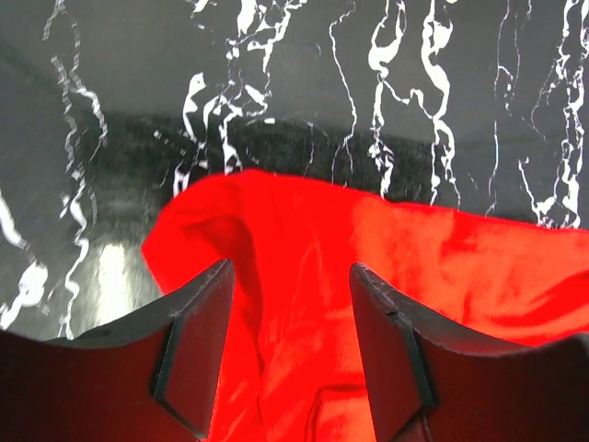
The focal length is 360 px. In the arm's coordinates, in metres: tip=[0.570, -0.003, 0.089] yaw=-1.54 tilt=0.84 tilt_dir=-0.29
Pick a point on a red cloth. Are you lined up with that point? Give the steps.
Red cloth: at (510, 280)
Where the gripper would land if lowered vertically: (259, 251)
Offset right in the picture ≈ 0.190 m
Offset up in the picture ≈ -0.029 m
Picture right, in the arm's axes = (cos(yaw), sin(yaw)) = (cos(-1.54), sin(-1.54)) = (0.031, -1.000)
Picture up, in the arm's axes = (-sin(yaw), cos(yaw)) = (1.000, 0.031)
Move = offset right × picture right + offset up × picture up = 0.190 × (0.031, -1.000) + (-0.029) × (1.000, 0.031) = (-0.023, -0.191) m
Goal = tip + move = (0.570, -0.003) + (-0.023, -0.191) = (0.547, -0.194) m
Length of the move = √((-0.023)² + (-0.191)²) = 0.192 m
Lined up (within 0.02 m)? 0.192 ≥ 0.02, so no
